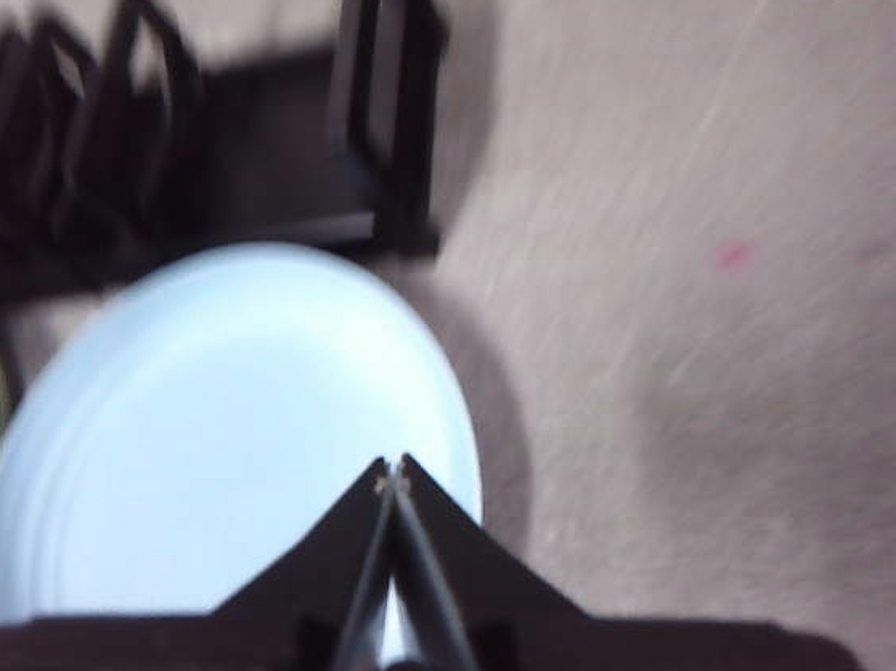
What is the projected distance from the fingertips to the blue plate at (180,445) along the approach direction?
15 cm

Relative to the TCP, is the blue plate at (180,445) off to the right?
no

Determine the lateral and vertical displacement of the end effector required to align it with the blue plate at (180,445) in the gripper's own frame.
9 cm left, 8 cm down

